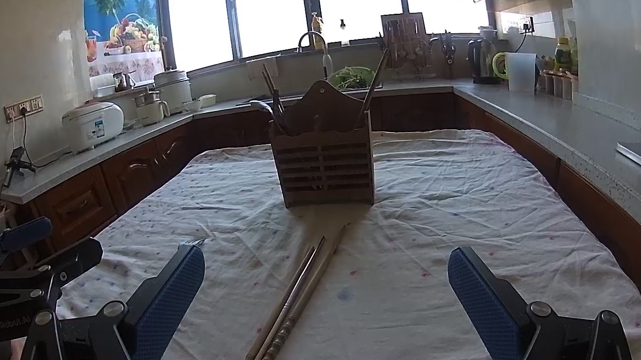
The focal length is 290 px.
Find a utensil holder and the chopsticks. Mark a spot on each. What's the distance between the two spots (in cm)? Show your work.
Utensil holder: pixel (323, 164), depth ≈ 42.6 cm
Chopsticks: pixel (280, 316), depth ≈ 24.0 cm
Gap across the image ≈ 14.3 cm
Depth gap = 42.6 - 24.0 = 18.6 cm
Distance = sqrt(gap across the image^2 + depth gap^2) = sqrt(14.3^2 + 18.6^2) = 23.5 cm
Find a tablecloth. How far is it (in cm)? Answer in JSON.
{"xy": [461, 192], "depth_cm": 41.4}
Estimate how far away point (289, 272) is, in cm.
30.6
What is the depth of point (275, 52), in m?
2.080
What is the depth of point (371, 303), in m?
0.247
